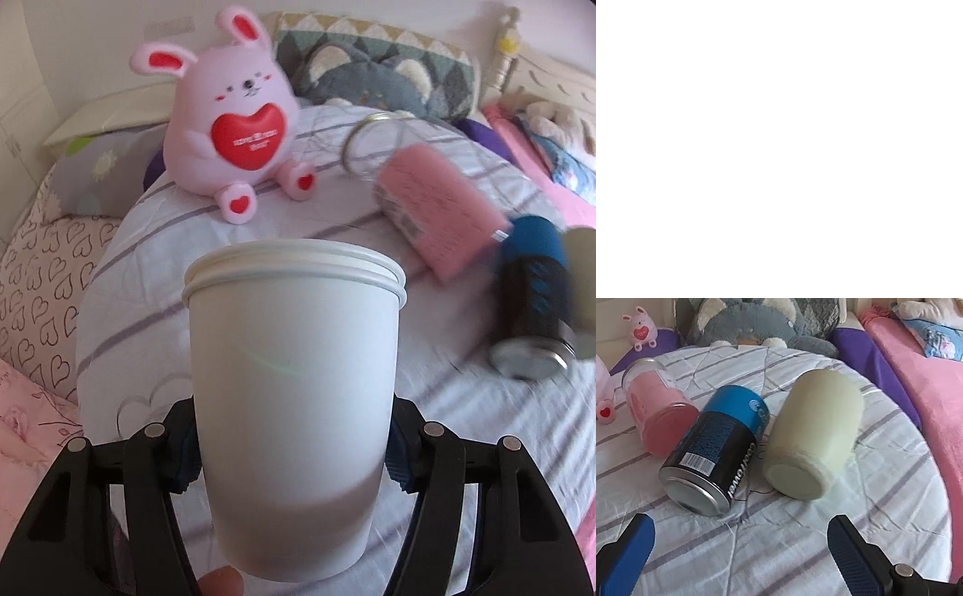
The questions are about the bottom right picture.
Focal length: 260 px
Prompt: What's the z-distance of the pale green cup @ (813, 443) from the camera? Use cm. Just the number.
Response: 19.7

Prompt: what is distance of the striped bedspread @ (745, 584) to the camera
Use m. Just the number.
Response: 0.173

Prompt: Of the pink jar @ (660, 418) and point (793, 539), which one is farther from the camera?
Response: pink jar @ (660, 418)

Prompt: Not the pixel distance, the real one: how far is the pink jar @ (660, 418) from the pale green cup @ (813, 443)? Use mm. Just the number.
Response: 144

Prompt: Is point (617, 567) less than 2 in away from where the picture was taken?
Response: no

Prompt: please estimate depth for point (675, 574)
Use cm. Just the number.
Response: 17.6

